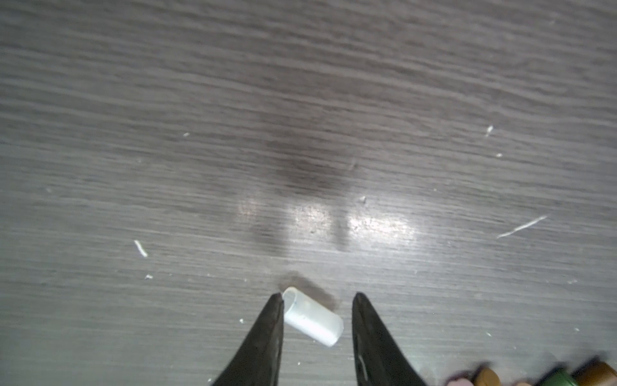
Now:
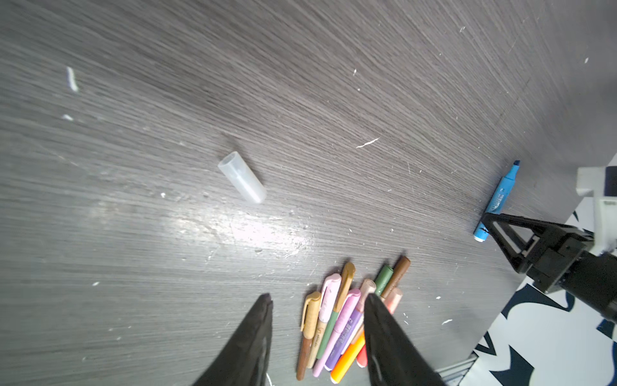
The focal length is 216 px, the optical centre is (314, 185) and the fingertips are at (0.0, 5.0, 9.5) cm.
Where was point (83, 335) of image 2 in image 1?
out of view
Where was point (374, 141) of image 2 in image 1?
[537, 221]
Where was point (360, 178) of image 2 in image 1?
[507, 274]
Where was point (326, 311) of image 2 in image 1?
out of view
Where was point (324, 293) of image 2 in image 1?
out of view
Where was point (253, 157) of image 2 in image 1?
[327, 277]
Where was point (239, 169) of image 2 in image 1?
[302, 306]
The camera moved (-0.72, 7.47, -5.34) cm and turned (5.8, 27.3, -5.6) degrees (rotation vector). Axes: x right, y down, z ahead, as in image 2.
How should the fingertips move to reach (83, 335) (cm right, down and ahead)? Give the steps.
Same point in image 1: out of view, so can't triangulate
Estimated depth ≈ 15.1 cm
Right of the camera ≈ -16.2 cm
Down from the camera ≈ 9.9 cm
From the fingertips = (right, down, depth) − fingertips = (-16.2, 9.9, 15.1) − (0.0, 5.0, 9.5) = (-16.2, 4.9, 5.6) cm
If I closed now, would that point be between the fingertips? no
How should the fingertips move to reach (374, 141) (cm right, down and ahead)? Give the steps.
Same point in image 1: (537, 221)
Lens distortion: small
Without the rotation = (537, 221) rotated by (-5.8, -27.3, 5.6) degrees = (385, 244)
Shift in y = 244 − 141 = 103 px
Pixels from centre = 244 − 185 = 59 px
Depth = (focal length × move down − pixels from centre × move ahead) ÷ shift = (216 × 7.47 − 59 × (-5.34)) ÷ 103 = (1613.52 − (-315.06)) ÷ 103 = 1928.58 ÷ 103 = 18.7 cm
Right of the camera ≈ 5.2 cm
Down from the camera ≈ -3.6 cm
From the fingertips = (right, down, depth) − fingertips = (5.2, -3.6, 18.7) − (0.0, 5.0, 9.5) = (5.2, -8.6, 9.2) cm
If I closed now, would that point be between the fingertips? no
